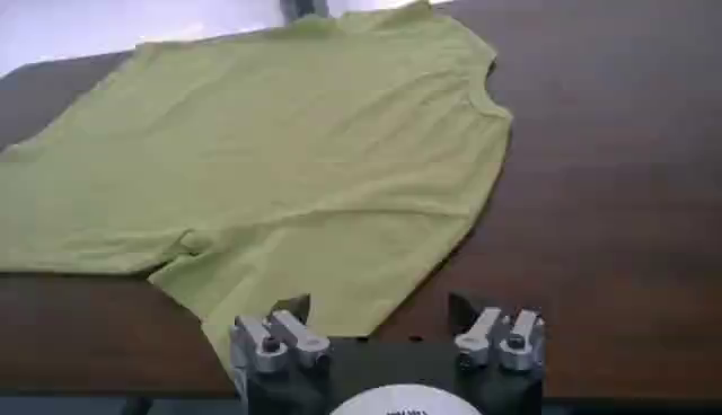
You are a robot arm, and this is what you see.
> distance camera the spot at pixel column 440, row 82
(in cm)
The distance from the camera to the spot at pixel column 440, row 82 is 36.1 cm.
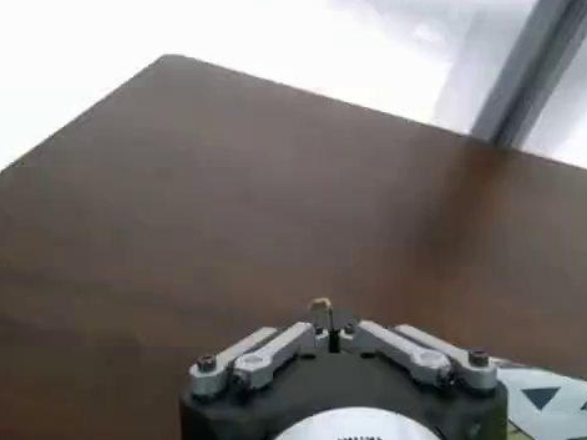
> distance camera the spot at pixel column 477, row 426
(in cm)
The distance from the camera to the spot at pixel column 477, row 426 is 10.8 cm.
